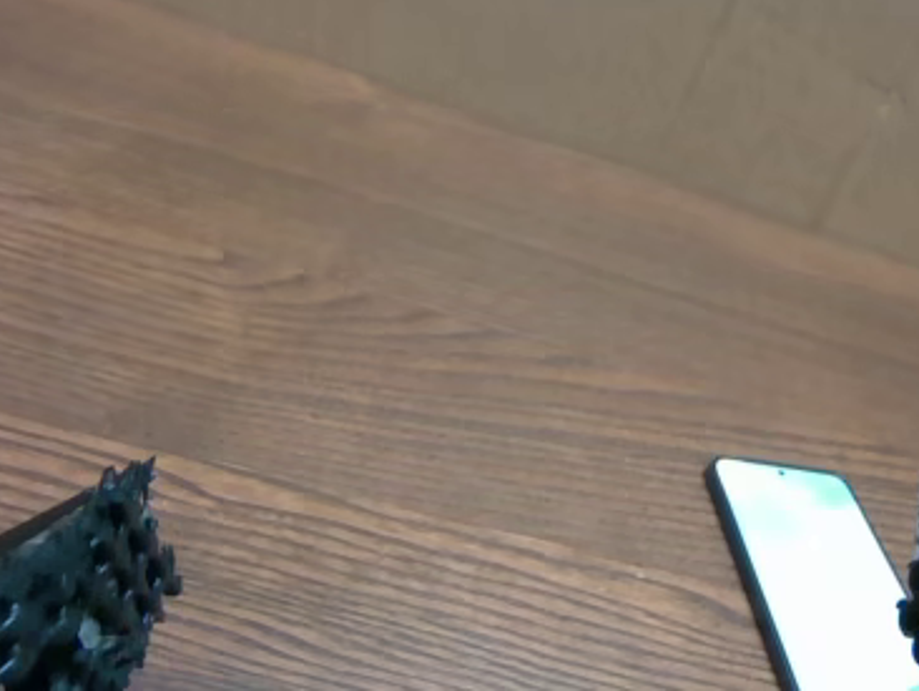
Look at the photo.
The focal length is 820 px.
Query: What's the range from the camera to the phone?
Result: Roughly 333 mm.
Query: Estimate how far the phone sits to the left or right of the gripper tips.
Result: Right 114 mm.
